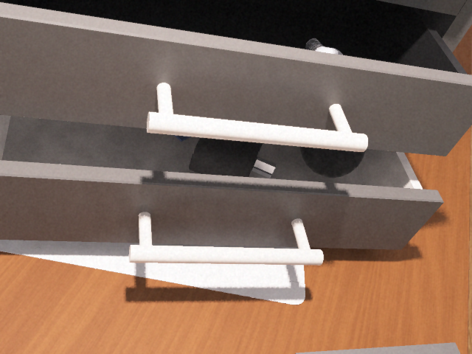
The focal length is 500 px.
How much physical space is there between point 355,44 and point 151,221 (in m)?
0.25

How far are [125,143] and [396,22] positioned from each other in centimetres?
25.3

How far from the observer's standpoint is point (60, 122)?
41.1 cm

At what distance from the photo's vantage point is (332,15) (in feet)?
1.56

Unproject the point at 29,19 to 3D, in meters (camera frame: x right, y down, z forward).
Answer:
(-0.101, -0.077, 0.245)

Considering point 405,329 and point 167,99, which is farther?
point 405,329

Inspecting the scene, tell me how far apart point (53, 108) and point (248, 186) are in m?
0.13

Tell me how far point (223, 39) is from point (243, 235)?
149 mm

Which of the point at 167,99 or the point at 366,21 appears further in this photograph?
the point at 366,21

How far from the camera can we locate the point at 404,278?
427 mm

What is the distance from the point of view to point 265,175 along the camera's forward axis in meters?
0.43

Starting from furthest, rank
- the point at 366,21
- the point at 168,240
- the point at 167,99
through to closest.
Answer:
the point at 366,21, the point at 168,240, the point at 167,99

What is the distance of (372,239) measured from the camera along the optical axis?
40.0 centimetres

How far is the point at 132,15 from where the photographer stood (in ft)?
1.27

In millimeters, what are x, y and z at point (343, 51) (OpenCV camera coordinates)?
(94, -110, 439)

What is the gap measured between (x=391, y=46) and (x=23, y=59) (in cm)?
30.6

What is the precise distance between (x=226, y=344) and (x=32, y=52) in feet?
0.72

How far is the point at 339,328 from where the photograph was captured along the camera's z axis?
14.84 inches

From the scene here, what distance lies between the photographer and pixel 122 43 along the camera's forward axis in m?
0.26

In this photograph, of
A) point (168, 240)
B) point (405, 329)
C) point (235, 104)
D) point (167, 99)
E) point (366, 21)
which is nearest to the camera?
point (167, 99)

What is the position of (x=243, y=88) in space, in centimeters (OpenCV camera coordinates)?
(0.4, -5.3, 29.7)

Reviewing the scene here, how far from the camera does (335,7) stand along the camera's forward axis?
1.542ft
